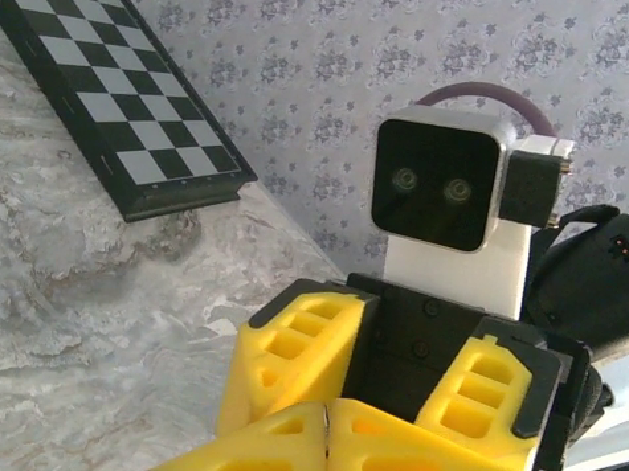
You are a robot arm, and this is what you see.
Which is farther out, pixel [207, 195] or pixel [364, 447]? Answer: pixel [207, 195]
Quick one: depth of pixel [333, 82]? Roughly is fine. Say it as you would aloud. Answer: sixty-nine centimetres
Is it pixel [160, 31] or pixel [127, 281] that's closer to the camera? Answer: pixel [127, 281]
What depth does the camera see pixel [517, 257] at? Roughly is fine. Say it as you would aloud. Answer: eighteen centimetres
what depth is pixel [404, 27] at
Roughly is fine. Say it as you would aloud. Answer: sixty-three centimetres
